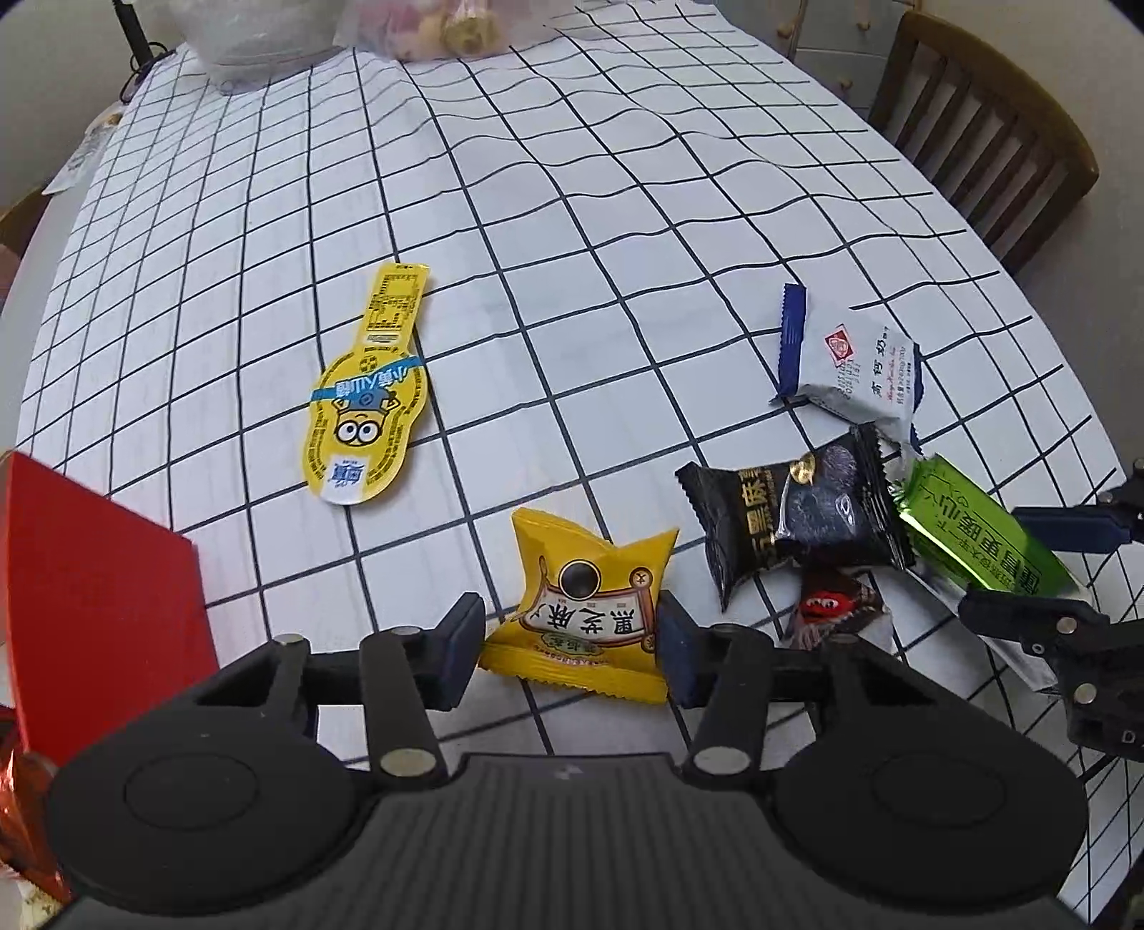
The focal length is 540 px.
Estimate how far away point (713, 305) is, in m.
0.232
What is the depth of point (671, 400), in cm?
21.5
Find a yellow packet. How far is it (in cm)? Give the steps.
Position in the image: (581, 627)
Edge pixels: (571, 685), (592, 534)
Apparent size = sqrt((592 - 571)^2 + (685 - 534)^2) = 152 px
Real size ≈ 4.1 cm
Distance from the camera = focal length * real size / apparent size = 540 * 4.1 / 152 = 14.6 cm
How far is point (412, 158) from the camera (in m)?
0.280
